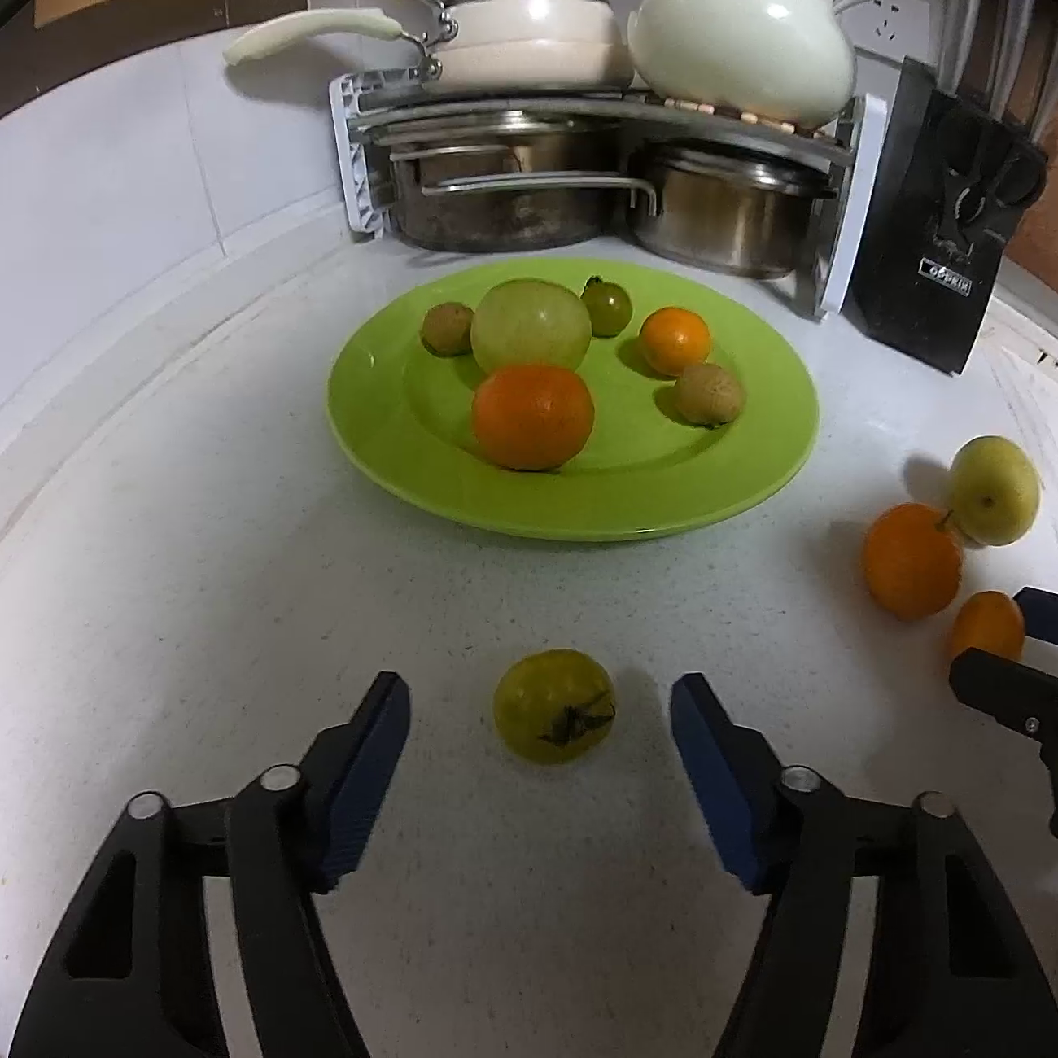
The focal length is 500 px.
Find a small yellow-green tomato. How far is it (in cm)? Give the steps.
Pixel: (554, 706)
Edge pixels: (494, 723), (613, 691)
Size in pixels = √((613 - 494)² + (723 - 691)²) = 123 px
Actual size ≈ 2.9 cm
Distance = focal length × actual size / size in pixels = 500 × 2.9 / 123 = 11.8 cm
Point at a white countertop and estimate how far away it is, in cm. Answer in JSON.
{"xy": [139, 611], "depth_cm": 15.1}
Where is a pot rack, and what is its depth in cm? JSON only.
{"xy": [854, 203], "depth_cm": 19.3}
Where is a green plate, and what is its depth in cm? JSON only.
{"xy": [758, 481], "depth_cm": 15.9}
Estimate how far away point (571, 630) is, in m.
0.148
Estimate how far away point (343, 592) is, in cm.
15.7
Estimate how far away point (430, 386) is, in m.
0.213
